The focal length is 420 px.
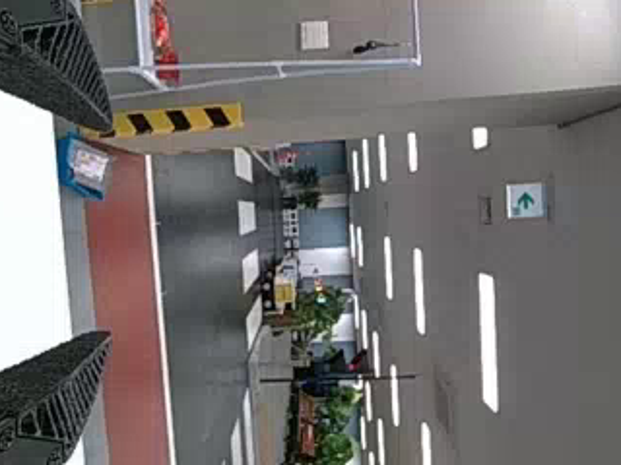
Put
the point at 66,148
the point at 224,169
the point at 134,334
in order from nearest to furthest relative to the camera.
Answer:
1. the point at 66,148
2. the point at 134,334
3. the point at 224,169

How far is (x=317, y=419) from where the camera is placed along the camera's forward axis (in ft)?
39.645

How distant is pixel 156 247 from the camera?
295.9 centimetres

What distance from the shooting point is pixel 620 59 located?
1.915 meters

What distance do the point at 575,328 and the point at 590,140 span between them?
115.2cm

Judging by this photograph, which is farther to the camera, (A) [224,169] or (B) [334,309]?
(B) [334,309]

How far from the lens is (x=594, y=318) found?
2562 mm

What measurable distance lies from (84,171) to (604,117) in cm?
266.4

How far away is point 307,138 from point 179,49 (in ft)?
3.061

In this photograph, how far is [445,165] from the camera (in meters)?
5.022

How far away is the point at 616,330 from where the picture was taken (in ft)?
7.847

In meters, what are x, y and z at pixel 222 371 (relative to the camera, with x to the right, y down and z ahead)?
(-1.011, 1.581, 4.720)

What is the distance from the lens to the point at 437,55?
1.915m

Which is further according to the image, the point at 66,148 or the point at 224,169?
the point at 224,169

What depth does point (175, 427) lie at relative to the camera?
10.139 feet

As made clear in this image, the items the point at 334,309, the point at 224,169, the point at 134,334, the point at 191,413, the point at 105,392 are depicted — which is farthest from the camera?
the point at 334,309

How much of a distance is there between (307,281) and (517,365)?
8.297m

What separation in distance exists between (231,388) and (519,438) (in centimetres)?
315.2

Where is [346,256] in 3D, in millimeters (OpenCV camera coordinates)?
(947, 658, 11572)

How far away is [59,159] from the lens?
1.744 meters

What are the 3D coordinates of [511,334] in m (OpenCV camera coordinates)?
(1.647, 0.841, 3.601)

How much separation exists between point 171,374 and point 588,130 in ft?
10.379

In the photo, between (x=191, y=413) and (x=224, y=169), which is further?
(x=224, y=169)
